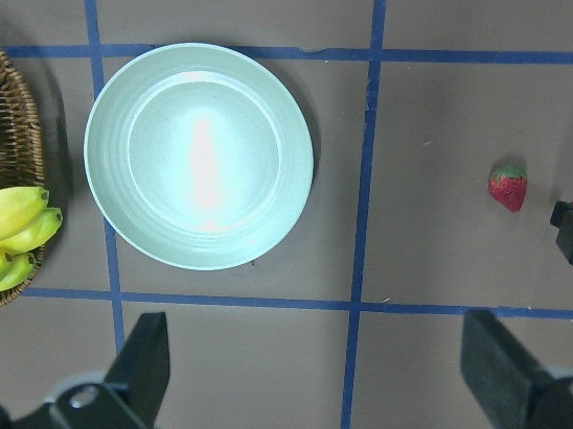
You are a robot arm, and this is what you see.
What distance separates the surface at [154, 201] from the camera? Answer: 17.6 inches
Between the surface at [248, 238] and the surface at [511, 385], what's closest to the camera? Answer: the surface at [511, 385]
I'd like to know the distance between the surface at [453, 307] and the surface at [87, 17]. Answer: 16.8 inches
